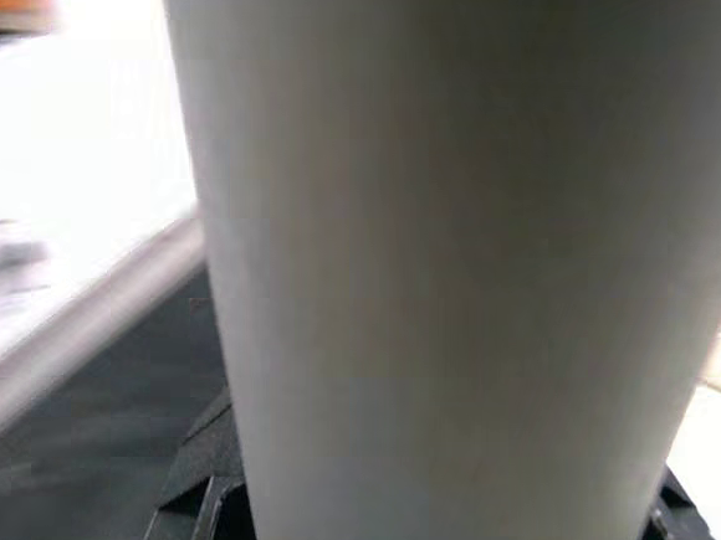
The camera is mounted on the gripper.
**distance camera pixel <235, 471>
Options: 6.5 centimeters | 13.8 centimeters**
6.5 centimeters

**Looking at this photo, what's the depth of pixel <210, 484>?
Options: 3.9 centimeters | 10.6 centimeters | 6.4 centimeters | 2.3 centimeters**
6.4 centimeters

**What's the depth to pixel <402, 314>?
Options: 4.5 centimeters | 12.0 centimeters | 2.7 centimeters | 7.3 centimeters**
4.5 centimeters

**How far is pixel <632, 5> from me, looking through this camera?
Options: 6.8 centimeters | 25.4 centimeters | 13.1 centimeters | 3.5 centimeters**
3.5 centimeters

